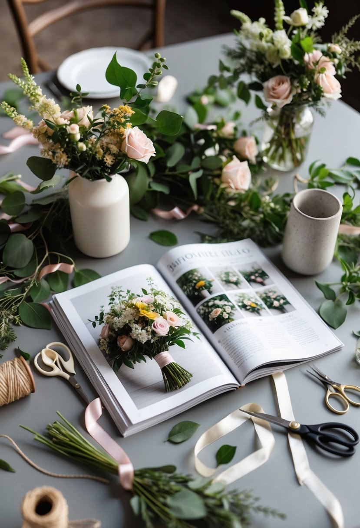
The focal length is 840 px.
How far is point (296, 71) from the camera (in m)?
1.40
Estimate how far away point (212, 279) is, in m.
1.32
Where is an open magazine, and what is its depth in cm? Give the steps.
Position in the image: (222, 319)
Edges: (74, 353), (308, 307)
Size in the image = √((308 − 74)² + (353 − 307)²) = 238 px
Real size ≈ 35.9 cm
Depth = focal length × real size / size in the image = 840 × 35.9 / 238 = 126.7 cm
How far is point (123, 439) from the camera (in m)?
1.13
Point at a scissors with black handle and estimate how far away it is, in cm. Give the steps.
Position in the image: (318, 434)
Edges: (240, 410), (355, 444)
Size in the image = √((355 − 240)² + (444 − 410)²) = 120 px
Real size ≈ 16.3 cm
Depth = focal length × real size / size in the image = 840 × 16.3 / 120 = 114.1 cm
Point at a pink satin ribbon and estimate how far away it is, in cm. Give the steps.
Position in the image: (108, 443)
Edges: (88, 405), (131, 488)
Size in the image = √((131 − 88)² + (488 − 405)²) = 93 px
Real size ≈ 12.6 cm
Depth = focal length × real size / size in the image = 840 × 12.6 / 93 = 113.8 cm
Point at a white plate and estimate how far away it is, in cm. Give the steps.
Position in the image: (96, 70)
Edges: (58, 77), (150, 60)
Size in the image = √((150 − 58)² + (77 − 60)²) = 94 px
Real size ≈ 19.2 cm
Depth = focal length × real size / size in the image = 840 × 19.2 / 94 = 171.6 cm
